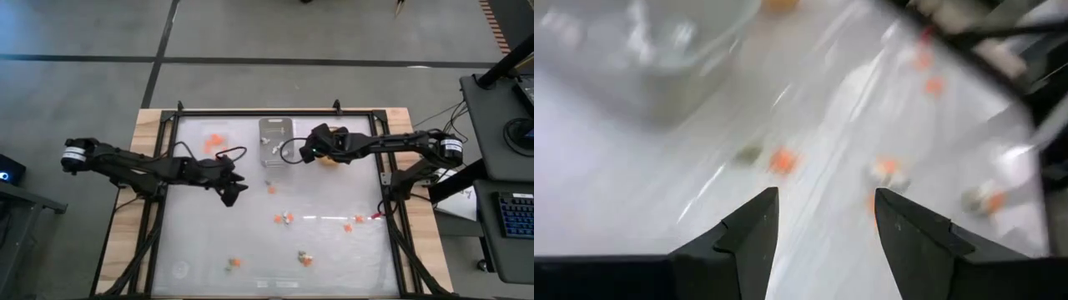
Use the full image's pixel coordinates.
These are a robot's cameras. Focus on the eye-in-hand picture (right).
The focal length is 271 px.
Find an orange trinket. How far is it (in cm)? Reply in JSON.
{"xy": [782, 160], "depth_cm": 26.8}
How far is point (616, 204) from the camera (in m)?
0.195
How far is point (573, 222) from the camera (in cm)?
18.0
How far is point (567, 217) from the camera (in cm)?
18.0
